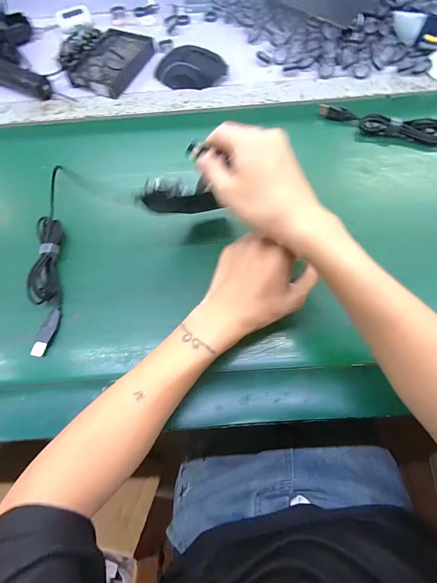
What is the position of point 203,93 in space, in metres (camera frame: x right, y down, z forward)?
(-0.024, -0.313, 0.492)

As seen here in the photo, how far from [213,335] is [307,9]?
592 millimetres

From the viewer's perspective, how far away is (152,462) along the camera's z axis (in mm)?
911

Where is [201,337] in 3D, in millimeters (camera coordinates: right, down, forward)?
(-15, 42, 286)

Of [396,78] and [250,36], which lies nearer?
[396,78]

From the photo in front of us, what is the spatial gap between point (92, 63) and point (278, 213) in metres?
0.445

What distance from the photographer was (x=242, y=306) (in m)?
0.292

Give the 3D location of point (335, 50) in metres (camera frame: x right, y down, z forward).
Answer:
(0.185, -0.381, 0.492)

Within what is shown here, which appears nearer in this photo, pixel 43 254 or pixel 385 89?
pixel 43 254

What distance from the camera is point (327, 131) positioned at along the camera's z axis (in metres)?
0.468

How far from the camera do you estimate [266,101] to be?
0.488 metres

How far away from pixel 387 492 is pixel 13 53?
2.907ft

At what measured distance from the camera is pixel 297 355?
1.103 ft

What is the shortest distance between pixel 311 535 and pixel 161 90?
0.641 m

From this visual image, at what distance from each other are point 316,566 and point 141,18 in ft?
2.839

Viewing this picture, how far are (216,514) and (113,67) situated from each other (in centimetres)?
66.9

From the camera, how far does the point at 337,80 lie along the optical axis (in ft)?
1.625

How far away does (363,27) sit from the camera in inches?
19.83

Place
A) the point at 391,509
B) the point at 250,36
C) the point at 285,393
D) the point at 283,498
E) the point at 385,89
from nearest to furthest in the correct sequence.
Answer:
the point at 285,393, the point at 391,509, the point at 283,498, the point at 385,89, the point at 250,36

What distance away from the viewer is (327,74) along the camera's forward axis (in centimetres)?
49.6

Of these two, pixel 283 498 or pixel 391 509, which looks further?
pixel 283 498

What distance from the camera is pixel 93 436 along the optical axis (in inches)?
10.29

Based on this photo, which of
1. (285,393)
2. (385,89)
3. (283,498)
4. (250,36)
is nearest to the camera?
(285,393)
